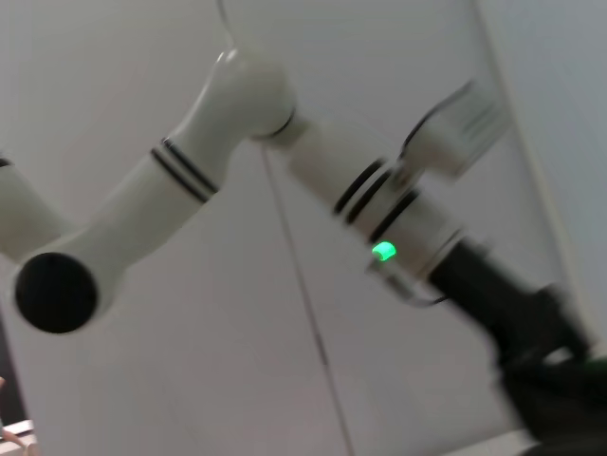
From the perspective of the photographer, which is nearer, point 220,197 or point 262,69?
point 262,69

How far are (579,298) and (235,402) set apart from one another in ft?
1.768

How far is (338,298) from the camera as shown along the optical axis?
0.829m

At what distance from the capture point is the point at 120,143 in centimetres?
79.2

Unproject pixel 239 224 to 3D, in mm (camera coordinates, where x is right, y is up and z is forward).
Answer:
(-100, 7, 813)

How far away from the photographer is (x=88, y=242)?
442mm

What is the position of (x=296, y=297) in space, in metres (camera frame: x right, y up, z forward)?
(-0.019, -0.098, 0.818)

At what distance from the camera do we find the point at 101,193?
2.569 feet

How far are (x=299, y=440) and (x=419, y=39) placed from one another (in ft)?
2.015

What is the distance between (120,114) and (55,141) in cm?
9.2

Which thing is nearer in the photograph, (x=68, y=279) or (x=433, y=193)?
(x=68, y=279)

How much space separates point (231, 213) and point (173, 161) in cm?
35.6

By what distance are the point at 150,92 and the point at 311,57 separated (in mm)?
237

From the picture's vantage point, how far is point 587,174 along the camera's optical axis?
813 millimetres

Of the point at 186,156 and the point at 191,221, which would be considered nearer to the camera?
the point at 186,156

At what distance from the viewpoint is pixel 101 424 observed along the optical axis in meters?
0.761

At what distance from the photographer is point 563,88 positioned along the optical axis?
81.3cm

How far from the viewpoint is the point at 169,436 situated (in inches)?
30.46

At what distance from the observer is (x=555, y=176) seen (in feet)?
2.856

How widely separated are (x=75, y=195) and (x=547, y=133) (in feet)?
2.234

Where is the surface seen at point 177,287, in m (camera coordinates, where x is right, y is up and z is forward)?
(-0.182, -0.080, 0.791)
